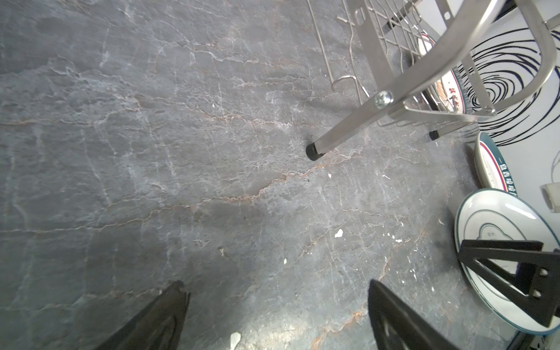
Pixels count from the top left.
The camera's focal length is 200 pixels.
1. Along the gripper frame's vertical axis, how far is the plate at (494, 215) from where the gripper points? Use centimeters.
down by 11.0
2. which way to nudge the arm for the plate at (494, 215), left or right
right
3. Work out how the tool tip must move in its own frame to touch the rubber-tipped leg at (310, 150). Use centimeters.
right by 3.3, up by 2.4, forward by 12.0
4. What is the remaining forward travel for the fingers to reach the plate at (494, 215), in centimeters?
19.7
